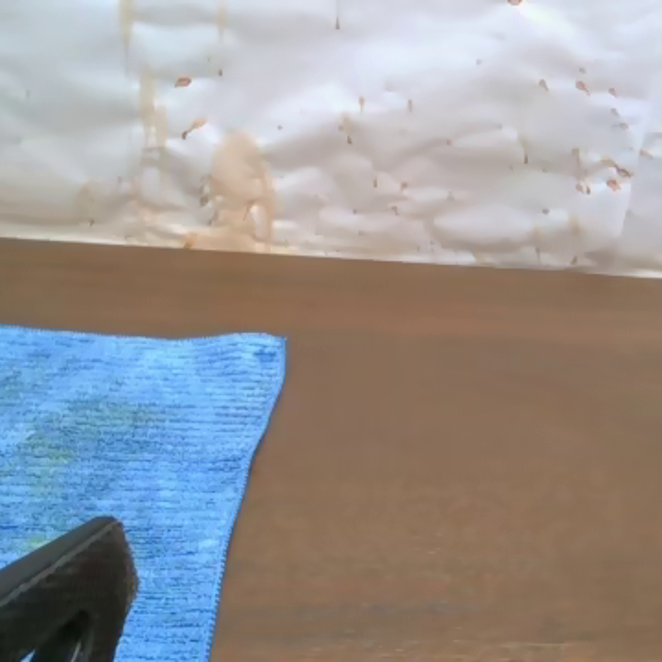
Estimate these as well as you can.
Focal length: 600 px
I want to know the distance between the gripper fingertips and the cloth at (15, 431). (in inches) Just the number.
13.4

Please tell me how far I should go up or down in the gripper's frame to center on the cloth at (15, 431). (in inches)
down: 5.3

